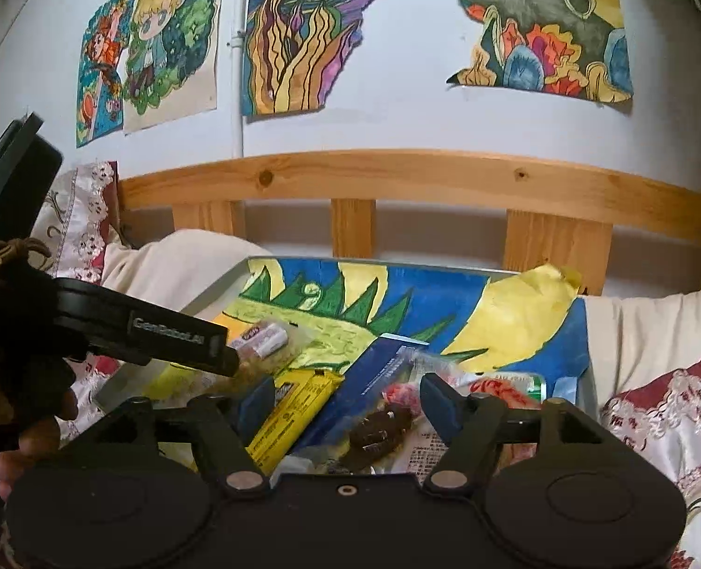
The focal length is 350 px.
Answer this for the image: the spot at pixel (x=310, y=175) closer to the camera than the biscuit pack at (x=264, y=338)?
No.

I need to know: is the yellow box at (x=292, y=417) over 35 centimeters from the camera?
No.

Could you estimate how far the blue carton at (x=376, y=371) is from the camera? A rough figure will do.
~25 centimeters.

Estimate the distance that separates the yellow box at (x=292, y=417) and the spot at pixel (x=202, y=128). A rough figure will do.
~48 centimeters.

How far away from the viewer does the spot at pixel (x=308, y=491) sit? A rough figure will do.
~5 centimeters.

